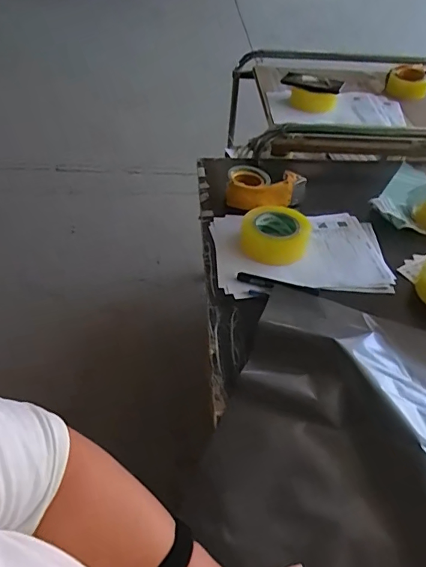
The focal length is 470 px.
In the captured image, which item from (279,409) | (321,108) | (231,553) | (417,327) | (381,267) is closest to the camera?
(231,553)

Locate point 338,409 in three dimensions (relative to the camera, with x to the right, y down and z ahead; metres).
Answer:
(0.163, 0.163, 0.599)

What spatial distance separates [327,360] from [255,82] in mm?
1189

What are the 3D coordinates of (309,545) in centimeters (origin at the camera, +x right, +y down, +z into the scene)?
(10.3, 27.9, 48.6)

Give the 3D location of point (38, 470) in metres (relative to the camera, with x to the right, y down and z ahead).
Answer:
(-0.118, 0.127, 0.312)

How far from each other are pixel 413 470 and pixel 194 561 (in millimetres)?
299

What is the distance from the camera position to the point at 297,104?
135.8cm

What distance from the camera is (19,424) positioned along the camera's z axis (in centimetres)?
31.4

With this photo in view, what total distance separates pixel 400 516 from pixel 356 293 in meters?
0.379

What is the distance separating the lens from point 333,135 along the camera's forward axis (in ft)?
3.854

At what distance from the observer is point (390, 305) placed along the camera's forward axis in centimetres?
78.1

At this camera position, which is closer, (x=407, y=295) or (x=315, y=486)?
(x=315, y=486)

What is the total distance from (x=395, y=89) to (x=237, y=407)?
1.214 meters

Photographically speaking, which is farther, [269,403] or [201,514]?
[269,403]

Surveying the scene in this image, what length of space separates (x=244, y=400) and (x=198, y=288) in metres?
1.584

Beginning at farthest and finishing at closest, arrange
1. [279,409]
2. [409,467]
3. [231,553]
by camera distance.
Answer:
[279,409], [409,467], [231,553]

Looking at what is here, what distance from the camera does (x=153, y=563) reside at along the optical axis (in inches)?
13.66

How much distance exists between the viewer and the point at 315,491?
0.530 m

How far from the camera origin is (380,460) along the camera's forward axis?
0.549 m

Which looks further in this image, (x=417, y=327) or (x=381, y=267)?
(x=381, y=267)

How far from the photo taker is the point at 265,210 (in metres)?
0.894

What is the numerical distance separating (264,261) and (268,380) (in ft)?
0.874

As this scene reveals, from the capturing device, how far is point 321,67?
144.9cm
